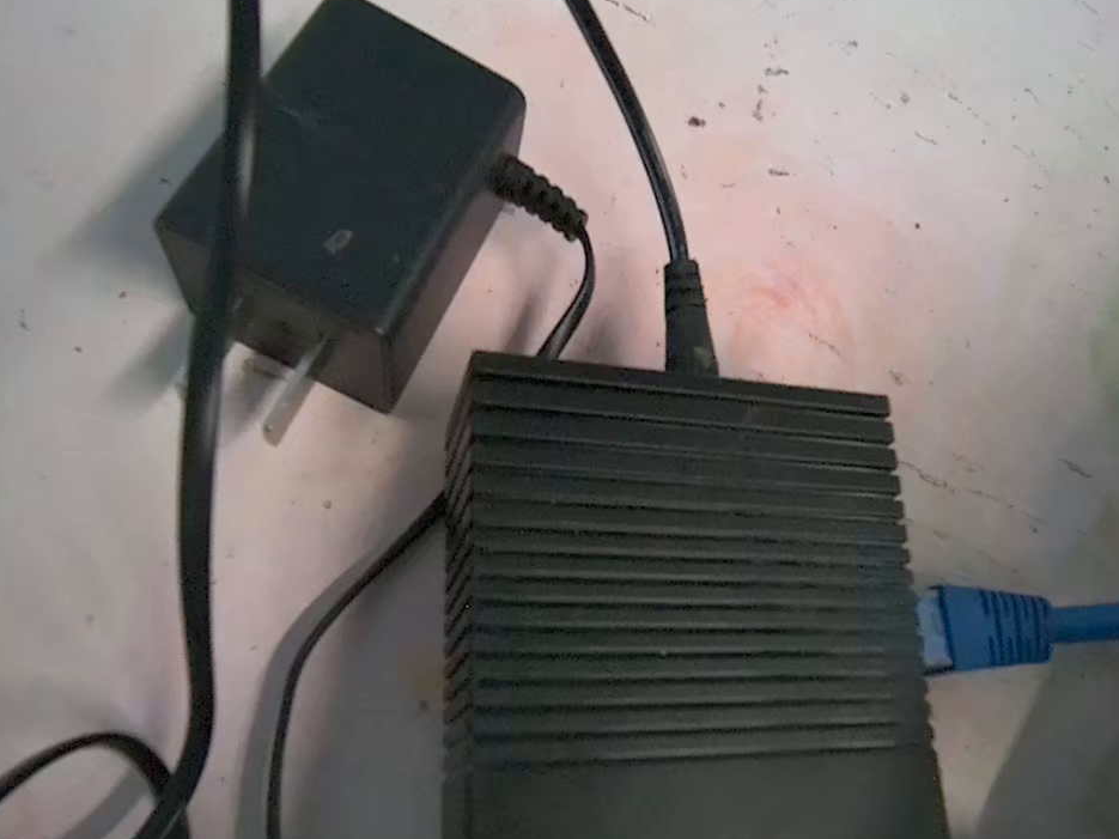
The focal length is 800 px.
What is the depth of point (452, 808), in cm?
9.7
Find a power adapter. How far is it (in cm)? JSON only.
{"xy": [390, 125], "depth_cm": 12.3}
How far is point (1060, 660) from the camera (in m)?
0.16
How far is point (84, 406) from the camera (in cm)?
12.4
